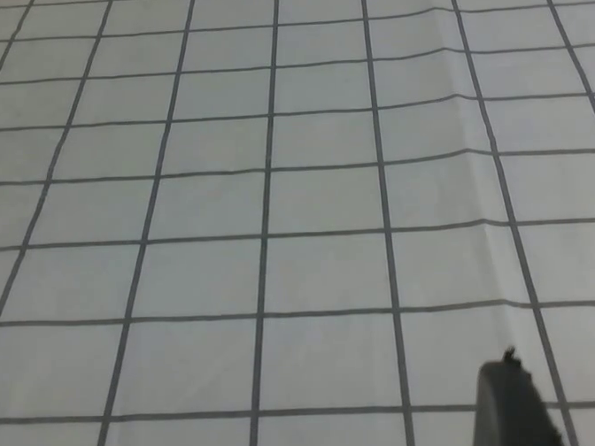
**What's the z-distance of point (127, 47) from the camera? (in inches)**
16.4 in

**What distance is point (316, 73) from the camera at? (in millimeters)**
379 mm

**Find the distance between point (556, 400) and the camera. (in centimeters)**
24.2 cm

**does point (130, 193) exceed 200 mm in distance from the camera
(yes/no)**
yes

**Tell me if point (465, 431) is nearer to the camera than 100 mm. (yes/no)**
no

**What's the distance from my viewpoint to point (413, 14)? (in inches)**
15.9 in

